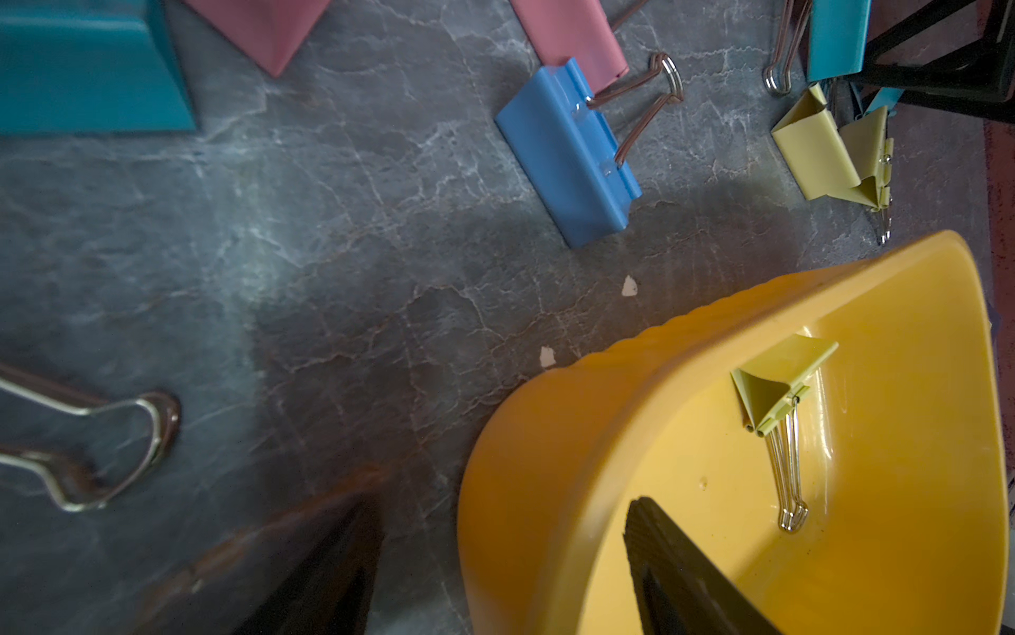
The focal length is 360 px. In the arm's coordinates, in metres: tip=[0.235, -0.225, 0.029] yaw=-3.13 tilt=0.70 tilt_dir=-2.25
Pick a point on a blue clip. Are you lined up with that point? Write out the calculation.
Blue clip: at (562, 139)
Spot straight below the gripper: (473, 487)
Gap right in the image ≈ 0.019 m
Gap up in the image ≈ 0.100 m
Image right, in the arm's axes = (cos(yaw), sin(yaw)) = (cos(-3.13), sin(-3.13)) = (-1.000, -0.012)
Image up, in the arm's axes = (-sin(yaw), cos(yaw)) = (0.012, -1.000)
Move = gap right × image right + gap up × image up = 0.019 × (-1.000, -0.012) + 0.100 × (0.012, -1.000) = (-0.018, -0.100) m
Target = tip + move = (0.235, -0.225) + (-0.018, -0.100) = (0.217, -0.325) m
Length of the move = √((-0.018)² + (-0.100)²) = 0.102 m
Lined up (within 0.02 m)? 0.102 ≥ 0.02, so no
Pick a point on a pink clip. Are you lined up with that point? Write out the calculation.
Pink clip: at (569, 29)
Spot straight below the gripper: (473, 487)
Gap right in the image ≈ 0.030 m
Gap up in the image ≈ 0.143 m
Image right, in the arm's axes = (cos(yaw), sin(yaw)) = (cos(-3.13), sin(-3.13)) = (-1.000, -0.012)
Image up, in the arm's axes = (-sin(yaw), cos(yaw)) = (0.012, -1.000)
Move = gap right × image right + gap up × image up = 0.030 × (-1.000, -0.012) + 0.143 × (0.012, -1.000) = (-0.028, -0.143) m
Target = tip + move = (0.235, -0.225) + (-0.028, -0.143) = (0.207, -0.368) m
Length of the move = √((-0.028)² + (-0.143)²) = 0.146 m
Lined up (within 0.02 m)? 0.146 ≥ 0.02, so no
